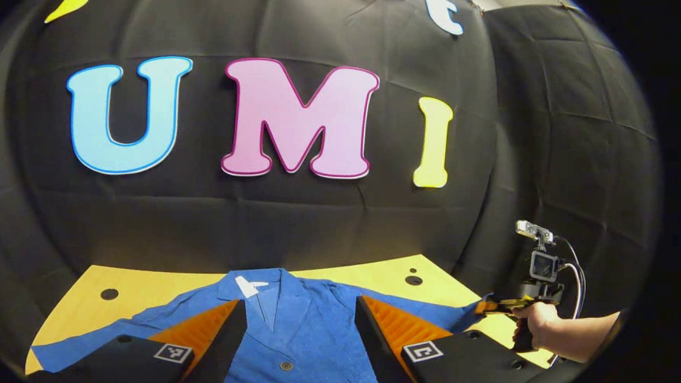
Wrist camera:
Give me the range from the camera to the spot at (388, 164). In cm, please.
Approximately 68.6 cm.
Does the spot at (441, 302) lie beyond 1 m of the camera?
No.
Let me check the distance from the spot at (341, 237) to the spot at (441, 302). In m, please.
Approximately 0.375 m.
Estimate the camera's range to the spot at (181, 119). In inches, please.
Approximately 17.3 in.
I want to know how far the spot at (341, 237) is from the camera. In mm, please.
Approximately 705 mm.
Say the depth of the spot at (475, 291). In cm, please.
Approximately 97.5 cm.
